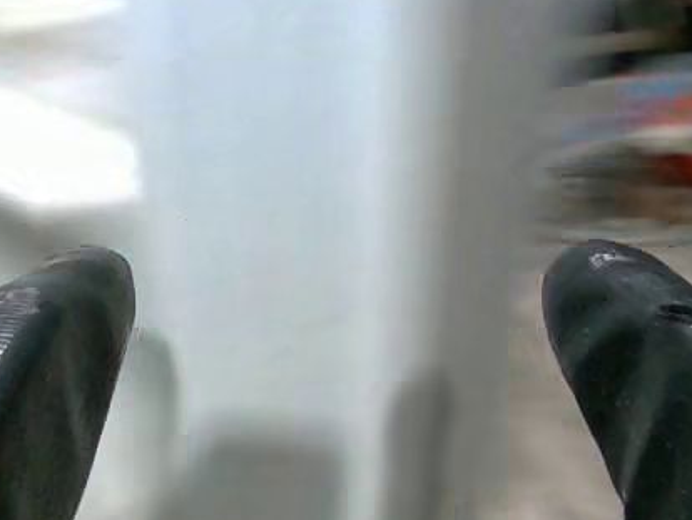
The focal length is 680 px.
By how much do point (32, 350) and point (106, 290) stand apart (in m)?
0.021

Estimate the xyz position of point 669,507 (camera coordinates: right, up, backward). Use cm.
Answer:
(3.4, -2.6, -7.4)

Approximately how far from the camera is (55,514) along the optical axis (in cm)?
7.7

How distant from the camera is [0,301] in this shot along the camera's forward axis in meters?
0.072

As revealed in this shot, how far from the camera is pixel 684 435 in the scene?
73mm

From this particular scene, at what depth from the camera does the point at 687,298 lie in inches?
3.82

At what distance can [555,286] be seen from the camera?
0.333 feet

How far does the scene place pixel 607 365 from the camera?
0.085m

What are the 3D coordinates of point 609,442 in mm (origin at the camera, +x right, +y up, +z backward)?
(32, -23, -86)

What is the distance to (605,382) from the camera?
86 millimetres

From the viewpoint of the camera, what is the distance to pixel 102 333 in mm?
83

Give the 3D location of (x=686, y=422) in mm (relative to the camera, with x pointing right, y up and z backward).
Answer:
(35, -17, -73)

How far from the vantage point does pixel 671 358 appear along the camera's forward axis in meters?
0.076
